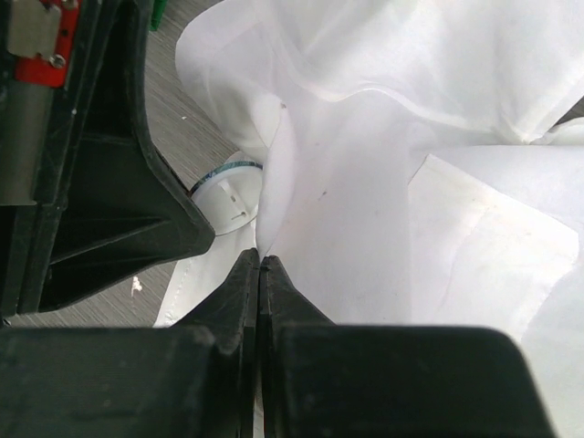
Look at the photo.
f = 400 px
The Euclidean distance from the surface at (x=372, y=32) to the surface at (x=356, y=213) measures 114 millimetres.
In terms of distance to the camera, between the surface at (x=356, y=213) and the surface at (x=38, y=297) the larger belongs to the surface at (x=356, y=213).
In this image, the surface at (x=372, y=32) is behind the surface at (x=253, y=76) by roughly 46 millimetres.
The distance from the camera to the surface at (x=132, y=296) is 284 millimetres.
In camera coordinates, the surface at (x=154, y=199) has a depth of 134 millimetres.
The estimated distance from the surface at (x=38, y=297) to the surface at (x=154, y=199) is 47 millimetres.
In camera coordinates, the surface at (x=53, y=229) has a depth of 95 millimetres.
